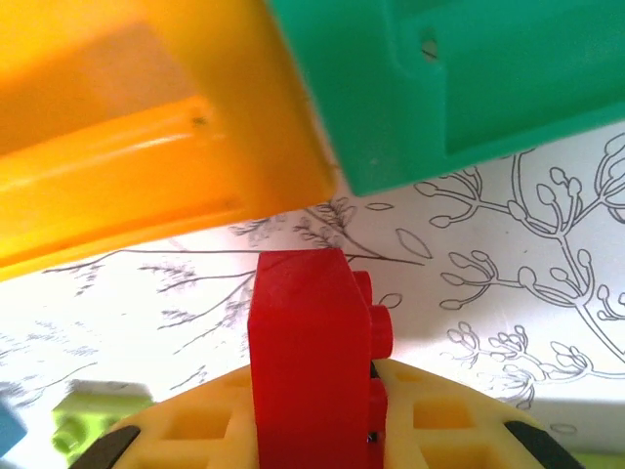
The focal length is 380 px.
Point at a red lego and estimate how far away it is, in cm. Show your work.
Position in the image: (317, 332)
Edges: (251, 359), (373, 359)
Apparent size = 373 − 251 = 122 px
Actual size ≈ 2.1 cm
Distance = focal length × actual size ÷ apparent size = 380 × 2.1 ÷ 122 = 6.5 cm
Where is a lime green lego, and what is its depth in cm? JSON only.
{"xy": [83, 415], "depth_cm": 12.0}
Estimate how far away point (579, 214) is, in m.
0.090
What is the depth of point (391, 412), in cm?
6.7
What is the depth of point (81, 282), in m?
0.117
